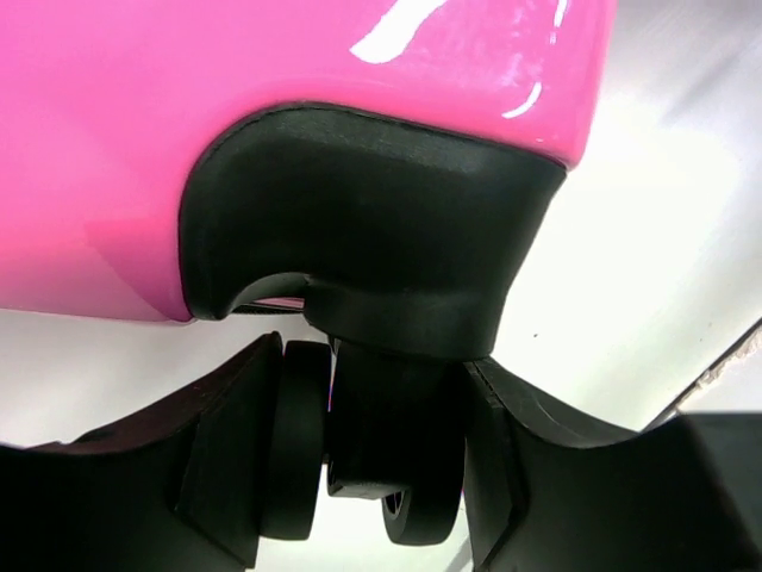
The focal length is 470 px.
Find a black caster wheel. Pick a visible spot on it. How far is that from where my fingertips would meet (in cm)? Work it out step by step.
Where the fingertips would meet: at (364, 344), depth ≈ 14.9 cm
Black caster wheel: at (294, 464), depth ≈ 11.3 cm
Forward = object depth − fingertip depth = 11.3 − 14.9 = -3.6 cm
Right of the fingertips ≈ -1.5 cm
Down from the fingertips ≈ 2.5 cm
Distance = √(forward² + right² + down²) = √((-3.6)² + (-1.5)² + 2.5²) = 4.6 cm
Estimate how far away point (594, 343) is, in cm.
33.0
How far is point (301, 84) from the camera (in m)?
0.079
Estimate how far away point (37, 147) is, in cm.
7.9
